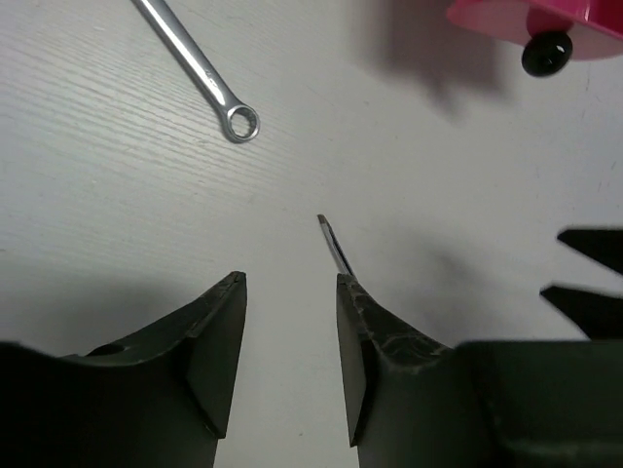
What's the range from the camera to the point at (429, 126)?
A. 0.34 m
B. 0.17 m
A
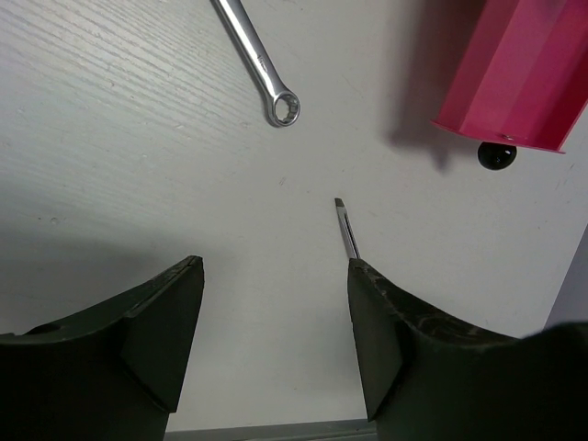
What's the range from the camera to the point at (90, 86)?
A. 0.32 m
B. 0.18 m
B
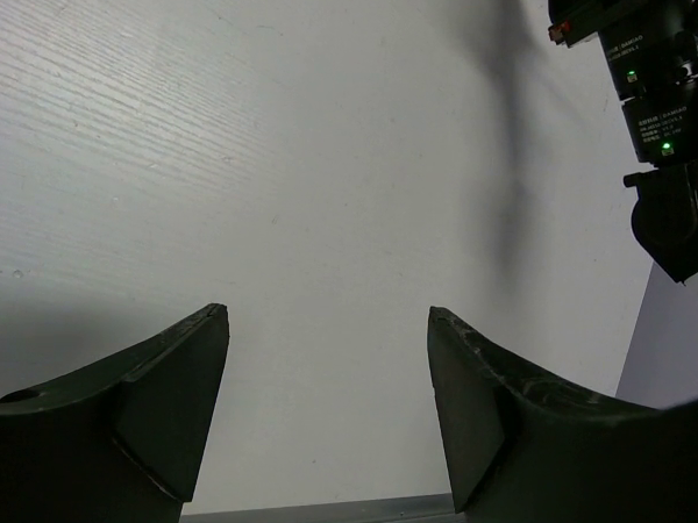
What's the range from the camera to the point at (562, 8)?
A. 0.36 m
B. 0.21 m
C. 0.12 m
A
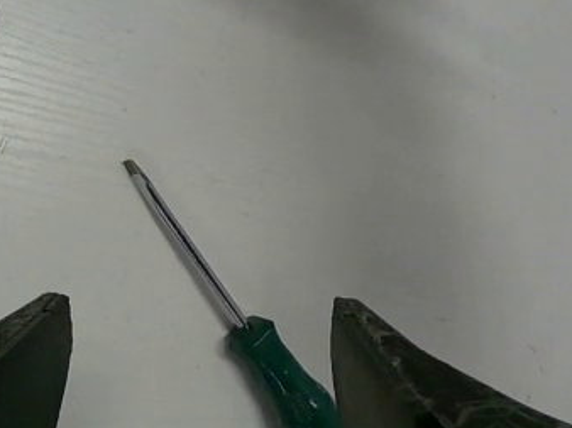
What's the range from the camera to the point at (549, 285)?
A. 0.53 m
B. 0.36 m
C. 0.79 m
A
